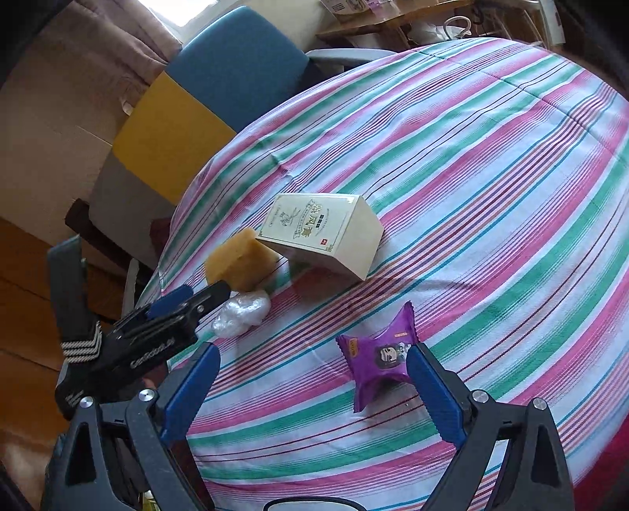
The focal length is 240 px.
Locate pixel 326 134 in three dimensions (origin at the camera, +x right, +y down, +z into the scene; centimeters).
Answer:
(2.0, -19.7, 29.8)

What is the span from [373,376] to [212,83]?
904mm

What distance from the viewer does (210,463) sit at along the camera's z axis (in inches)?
8.17

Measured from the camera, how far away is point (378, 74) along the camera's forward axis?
0.28m

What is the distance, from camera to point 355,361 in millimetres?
145

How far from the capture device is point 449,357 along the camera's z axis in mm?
135

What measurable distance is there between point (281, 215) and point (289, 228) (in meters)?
0.02

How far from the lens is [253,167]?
33.0 centimetres

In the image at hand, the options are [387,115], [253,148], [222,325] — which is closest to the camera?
[222,325]

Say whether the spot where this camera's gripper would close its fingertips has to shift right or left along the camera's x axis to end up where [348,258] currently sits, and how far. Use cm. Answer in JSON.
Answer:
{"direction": "right", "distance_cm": 2.5}

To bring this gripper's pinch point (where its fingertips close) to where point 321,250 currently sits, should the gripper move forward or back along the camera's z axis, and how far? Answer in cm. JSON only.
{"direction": "forward", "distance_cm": 3.9}

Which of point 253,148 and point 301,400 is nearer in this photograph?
point 301,400

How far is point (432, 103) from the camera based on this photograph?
21.4 centimetres

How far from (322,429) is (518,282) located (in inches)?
7.22

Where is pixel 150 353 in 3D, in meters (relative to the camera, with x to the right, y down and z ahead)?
(-0.101, 0.050, 0.120)

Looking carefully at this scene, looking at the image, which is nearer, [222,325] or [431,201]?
[431,201]

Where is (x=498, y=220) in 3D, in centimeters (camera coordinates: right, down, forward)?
(14.3, -4.1, 14.2)

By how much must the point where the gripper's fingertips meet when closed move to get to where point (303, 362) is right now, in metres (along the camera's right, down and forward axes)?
(-0.009, 0.040, 0.071)

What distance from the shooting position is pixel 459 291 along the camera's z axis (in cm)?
14.7

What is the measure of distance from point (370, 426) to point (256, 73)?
36.11 inches

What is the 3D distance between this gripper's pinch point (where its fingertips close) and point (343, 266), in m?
0.07

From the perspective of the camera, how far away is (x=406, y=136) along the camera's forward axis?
0.720 feet

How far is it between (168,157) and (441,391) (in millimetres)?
972

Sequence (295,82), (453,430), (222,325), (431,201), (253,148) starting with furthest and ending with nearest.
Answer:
(295,82) → (253,148) → (222,325) → (431,201) → (453,430)

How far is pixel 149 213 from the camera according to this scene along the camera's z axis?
818 millimetres

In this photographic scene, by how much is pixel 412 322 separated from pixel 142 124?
3.268 ft

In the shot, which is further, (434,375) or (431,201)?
(431,201)
